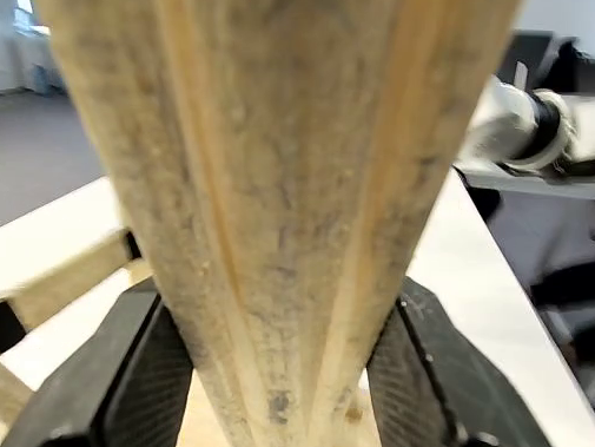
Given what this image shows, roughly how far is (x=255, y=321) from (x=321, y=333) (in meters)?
0.013

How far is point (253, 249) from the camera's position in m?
0.054

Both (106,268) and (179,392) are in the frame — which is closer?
(179,392)

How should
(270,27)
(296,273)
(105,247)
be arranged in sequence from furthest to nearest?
(105,247)
(296,273)
(270,27)

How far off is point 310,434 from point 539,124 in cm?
34.9

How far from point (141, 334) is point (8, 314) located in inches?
5.74

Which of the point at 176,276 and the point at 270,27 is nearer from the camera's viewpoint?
the point at 270,27

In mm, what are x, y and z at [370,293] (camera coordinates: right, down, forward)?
(13, 12, 61)

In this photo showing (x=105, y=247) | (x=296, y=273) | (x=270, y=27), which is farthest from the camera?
(x=105, y=247)

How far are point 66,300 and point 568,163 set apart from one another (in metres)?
0.429

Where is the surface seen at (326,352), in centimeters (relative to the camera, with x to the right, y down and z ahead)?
(0.6, 2.6, 6.9)

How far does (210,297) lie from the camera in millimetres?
60

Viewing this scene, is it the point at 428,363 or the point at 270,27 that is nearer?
the point at 270,27

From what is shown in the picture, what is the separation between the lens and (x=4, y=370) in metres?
0.146

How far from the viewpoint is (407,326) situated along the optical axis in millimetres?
64

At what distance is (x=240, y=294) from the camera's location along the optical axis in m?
0.059

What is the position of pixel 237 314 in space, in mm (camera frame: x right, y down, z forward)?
(-11, 16, 62)

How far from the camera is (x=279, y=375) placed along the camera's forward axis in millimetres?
73

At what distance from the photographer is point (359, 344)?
7.0cm

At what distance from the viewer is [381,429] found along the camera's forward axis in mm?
72

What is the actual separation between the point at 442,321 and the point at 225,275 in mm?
40

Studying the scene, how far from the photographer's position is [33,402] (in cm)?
5.1
